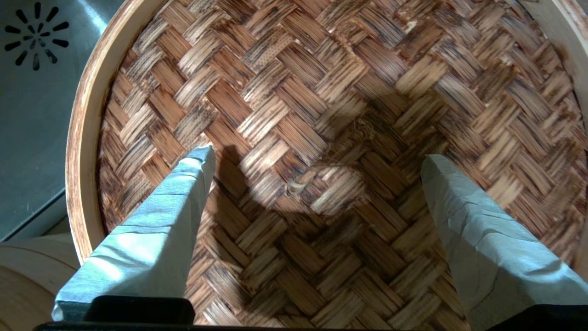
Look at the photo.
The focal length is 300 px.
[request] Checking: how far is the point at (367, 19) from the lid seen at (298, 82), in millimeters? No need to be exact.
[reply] 50
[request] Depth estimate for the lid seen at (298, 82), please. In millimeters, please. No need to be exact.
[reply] 156
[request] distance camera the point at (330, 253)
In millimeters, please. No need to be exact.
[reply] 148
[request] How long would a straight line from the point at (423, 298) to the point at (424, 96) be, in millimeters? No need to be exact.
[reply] 99
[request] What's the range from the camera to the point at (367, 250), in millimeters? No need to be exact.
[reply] 146
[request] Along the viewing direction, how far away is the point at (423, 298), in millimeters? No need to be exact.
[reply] 142
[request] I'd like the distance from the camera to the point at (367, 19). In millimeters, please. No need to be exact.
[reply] 157
